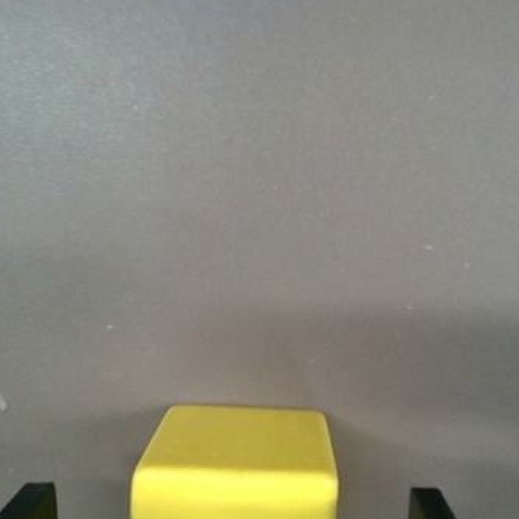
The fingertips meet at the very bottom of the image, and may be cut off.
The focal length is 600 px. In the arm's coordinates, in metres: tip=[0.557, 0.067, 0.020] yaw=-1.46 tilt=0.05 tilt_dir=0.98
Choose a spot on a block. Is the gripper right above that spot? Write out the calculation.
Block: at (234, 490)
Going straight down, the gripper lands at: (238, 502)
Offset right in the picture ≈ 0.001 m
Offset up in the picture ≈ 0.011 m
Picture right, in the arm's axes = (cos(yaw), sin(yaw)) = (cos(-1.46), sin(-1.46)) = (0.111, -0.994)
Picture up, in the arm's axes = (-sin(yaw), cos(yaw)) = (0.994, 0.111)
Move = offset right * picture right + offset up * picture up = 0.001 * (0.111, -0.994) + 0.011 * (0.994, 0.111) = (0.011, 0.000) m
New position = tip + move = (0.557, 0.067) + (0.011, 0.000) = (0.568, 0.067) m
Distance to move = sqrt(0.011^2 + 0.000^2) = 0.011 m
Lined up (within 0.02 m)? 0.011 < 0.02, so yes
